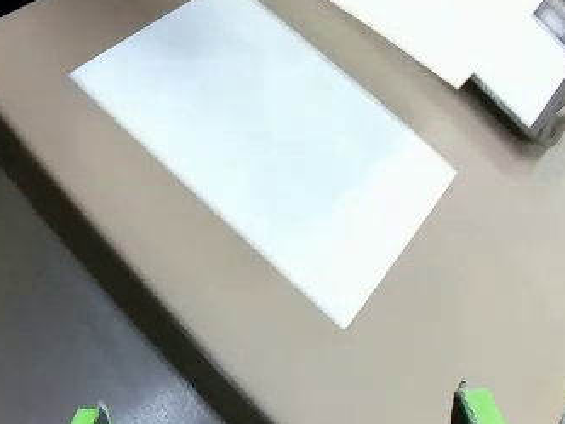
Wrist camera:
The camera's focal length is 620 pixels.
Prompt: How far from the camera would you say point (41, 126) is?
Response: 17.7 inches

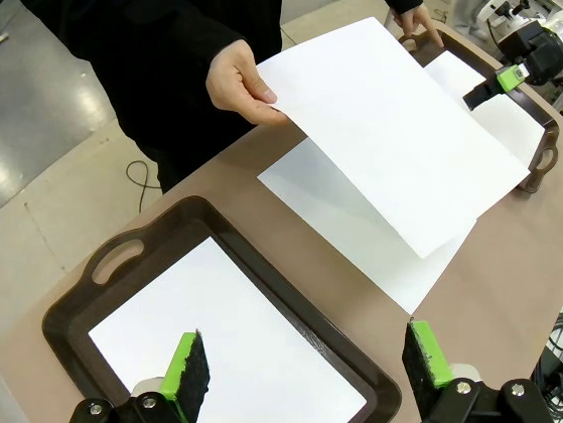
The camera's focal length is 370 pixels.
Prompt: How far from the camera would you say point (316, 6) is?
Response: 86.8 inches

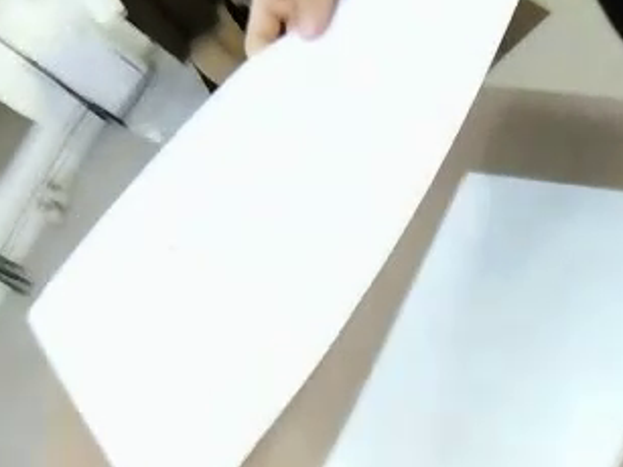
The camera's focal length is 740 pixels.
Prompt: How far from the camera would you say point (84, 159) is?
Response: 169.1 inches

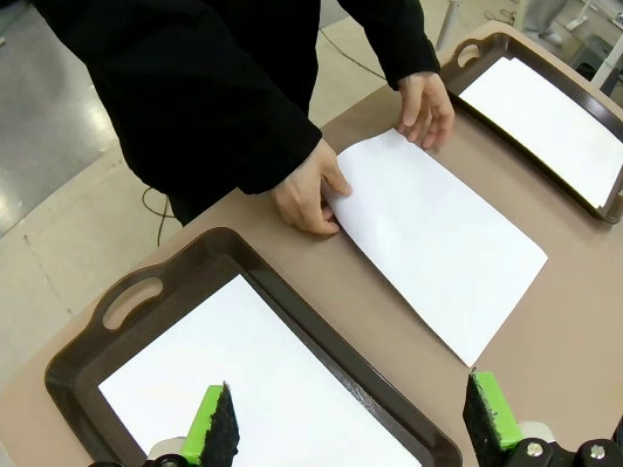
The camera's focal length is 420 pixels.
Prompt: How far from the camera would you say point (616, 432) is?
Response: 20.8 inches

